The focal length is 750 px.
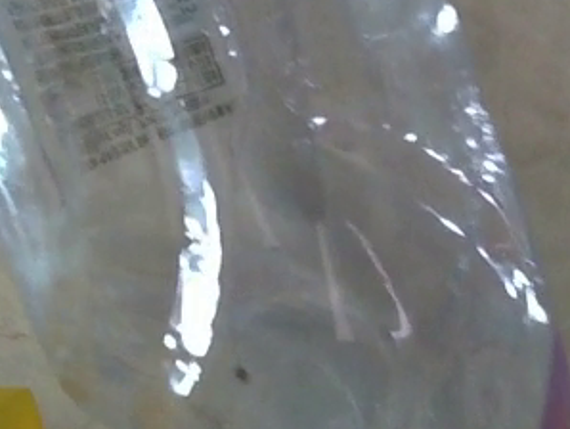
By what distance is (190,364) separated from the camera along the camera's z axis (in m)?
0.127

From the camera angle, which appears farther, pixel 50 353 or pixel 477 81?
pixel 50 353

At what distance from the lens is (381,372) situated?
123mm

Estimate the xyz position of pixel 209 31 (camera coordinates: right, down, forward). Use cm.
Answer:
(-1.1, -2.8, 11.2)

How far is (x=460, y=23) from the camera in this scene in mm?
107

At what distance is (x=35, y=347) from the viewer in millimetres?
130

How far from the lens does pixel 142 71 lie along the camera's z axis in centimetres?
11.5

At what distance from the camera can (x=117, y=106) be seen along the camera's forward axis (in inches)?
4.60

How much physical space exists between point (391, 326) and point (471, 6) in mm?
51

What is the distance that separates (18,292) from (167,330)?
25mm

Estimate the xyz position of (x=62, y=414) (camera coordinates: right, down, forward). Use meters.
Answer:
(-0.037, 0.033, 0.132)

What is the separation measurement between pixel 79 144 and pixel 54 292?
0.025 meters

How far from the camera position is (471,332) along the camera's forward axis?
0.120 meters

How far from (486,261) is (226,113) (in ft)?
0.152

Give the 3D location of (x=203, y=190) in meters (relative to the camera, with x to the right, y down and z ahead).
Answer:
(-0.012, -0.004, 0.119)

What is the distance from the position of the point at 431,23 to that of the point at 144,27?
0.043 metres

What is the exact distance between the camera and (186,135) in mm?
117

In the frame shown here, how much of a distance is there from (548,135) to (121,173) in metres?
0.066

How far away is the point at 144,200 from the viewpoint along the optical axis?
12.0cm
